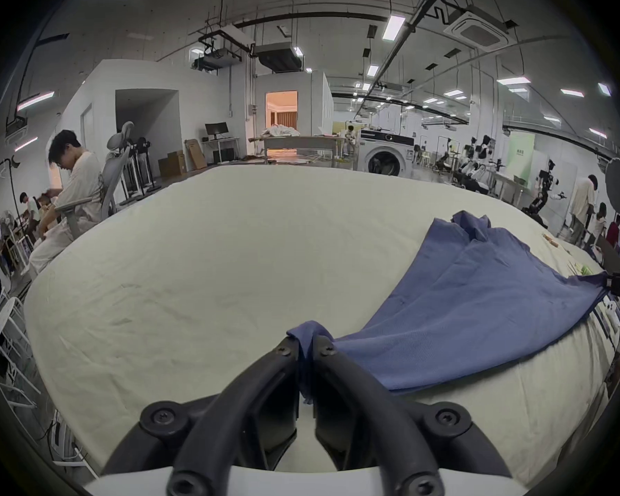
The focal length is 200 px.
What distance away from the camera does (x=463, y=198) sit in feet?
2.318

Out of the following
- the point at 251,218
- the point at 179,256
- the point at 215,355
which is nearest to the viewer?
the point at 215,355

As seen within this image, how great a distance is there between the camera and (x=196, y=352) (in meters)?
0.151

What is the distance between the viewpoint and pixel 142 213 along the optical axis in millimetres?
442

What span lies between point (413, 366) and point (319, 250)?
0.226 metres

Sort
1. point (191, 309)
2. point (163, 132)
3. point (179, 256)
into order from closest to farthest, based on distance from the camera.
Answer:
point (191, 309)
point (179, 256)
point (163, 132)

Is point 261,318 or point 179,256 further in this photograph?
point 179,256

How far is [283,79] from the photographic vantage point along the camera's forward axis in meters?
5.025

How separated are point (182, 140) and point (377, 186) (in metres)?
5.431

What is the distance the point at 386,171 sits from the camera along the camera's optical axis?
2.118 m

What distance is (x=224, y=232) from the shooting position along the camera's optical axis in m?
0.351

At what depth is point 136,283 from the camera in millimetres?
216

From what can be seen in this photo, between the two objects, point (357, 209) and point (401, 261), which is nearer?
point (401, 261)

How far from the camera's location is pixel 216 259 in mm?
280

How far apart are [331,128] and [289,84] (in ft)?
7.492

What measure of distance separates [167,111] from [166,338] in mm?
6118

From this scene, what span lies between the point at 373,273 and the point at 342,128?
25.679 ft

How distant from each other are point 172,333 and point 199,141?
242.32 inches

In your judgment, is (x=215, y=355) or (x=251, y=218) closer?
(x=215, y=355)

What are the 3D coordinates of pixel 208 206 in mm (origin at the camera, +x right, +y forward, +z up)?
(-270, 472, 113)

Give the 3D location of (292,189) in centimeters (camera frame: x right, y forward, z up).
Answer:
(-5.4, 60.2, 18.4)

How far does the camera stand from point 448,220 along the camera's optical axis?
1.508 feet

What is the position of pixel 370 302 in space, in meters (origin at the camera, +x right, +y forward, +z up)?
(0.072, 0.221, -0.064)
